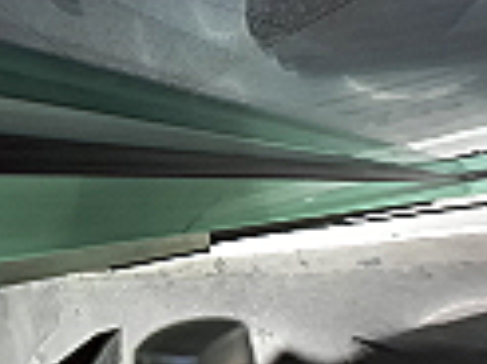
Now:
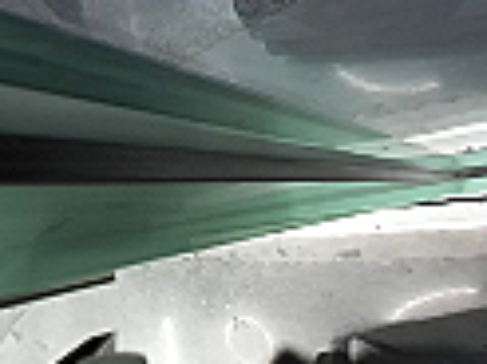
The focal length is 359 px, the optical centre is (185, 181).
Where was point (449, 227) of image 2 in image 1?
[466, 232]
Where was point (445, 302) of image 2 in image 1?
[466, 305]
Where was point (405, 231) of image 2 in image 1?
[422, 238]
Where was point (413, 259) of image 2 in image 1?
[431, 264]
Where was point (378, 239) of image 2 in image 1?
[395, 246]
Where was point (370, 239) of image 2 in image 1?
[388, 247]
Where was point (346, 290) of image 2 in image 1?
[369, 298]
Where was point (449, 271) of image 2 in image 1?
[467, 274]
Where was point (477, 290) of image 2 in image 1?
out of view
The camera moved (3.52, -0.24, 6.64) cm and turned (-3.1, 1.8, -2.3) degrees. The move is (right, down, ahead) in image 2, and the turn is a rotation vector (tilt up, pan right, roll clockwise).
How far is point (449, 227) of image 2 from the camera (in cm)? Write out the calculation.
Match in image 1: (466, 232)
Lens distortion: small
Corrected for the turn = (466, 232) rotated by (3.1, -1.8, 2.3) degrees = (445, 222)
Parallax in y = 222 - 227 = -5 px, too small to triangulate
Depth ≈ 77.5 cm
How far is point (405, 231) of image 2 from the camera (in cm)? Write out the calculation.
Match in image 1: (422, 238)
Lens distortion: small
Corrected for the turn = (422, 238) rotated by (3.1, -1.8, 2.3) degrees = (402, 226)
Parallax in y = 226 - 231 = -5 px, too small to triangulate
Depth ≈ 82.8 cm
